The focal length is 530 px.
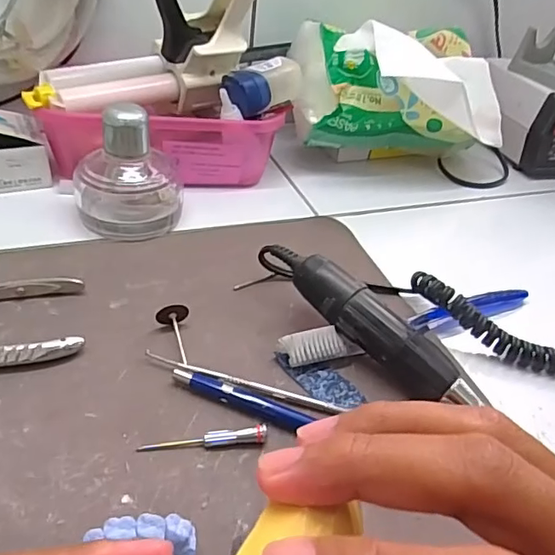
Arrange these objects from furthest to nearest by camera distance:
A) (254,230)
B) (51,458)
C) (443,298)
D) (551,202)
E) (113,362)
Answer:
1. (551,202)
2. (254,230)
3. (443,298)
4. (113,362)
5. (51,458)

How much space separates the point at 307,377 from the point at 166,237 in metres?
0.16

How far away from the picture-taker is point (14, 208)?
39.3cm

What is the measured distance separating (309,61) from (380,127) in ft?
0.28

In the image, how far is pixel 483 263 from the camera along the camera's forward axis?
26.50 inches

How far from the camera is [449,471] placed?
11.2 centimetres

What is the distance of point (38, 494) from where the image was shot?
0.22 metres

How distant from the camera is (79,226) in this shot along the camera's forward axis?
0.38 meters

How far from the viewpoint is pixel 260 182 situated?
0.47 meters

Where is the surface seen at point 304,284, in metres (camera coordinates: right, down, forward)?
(0.015, 0.004, 0.303)

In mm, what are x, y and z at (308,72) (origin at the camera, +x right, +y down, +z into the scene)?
(27, -178, 461)

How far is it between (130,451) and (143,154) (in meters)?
0.20

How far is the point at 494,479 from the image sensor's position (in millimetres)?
110

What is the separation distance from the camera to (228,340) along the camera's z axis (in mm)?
307

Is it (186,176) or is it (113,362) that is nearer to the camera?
(113,362)

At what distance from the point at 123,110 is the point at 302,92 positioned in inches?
6.89

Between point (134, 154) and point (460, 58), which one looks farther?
point (460, 58)

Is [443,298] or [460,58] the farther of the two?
[460,58]

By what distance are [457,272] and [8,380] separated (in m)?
0.58

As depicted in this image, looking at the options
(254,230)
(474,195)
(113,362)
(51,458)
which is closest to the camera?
(51,458)

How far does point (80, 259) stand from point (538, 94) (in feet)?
1.46

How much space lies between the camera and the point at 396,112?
457 millimetres

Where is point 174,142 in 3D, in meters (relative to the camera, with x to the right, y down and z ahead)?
(-0.080, -0.106, 0.415)
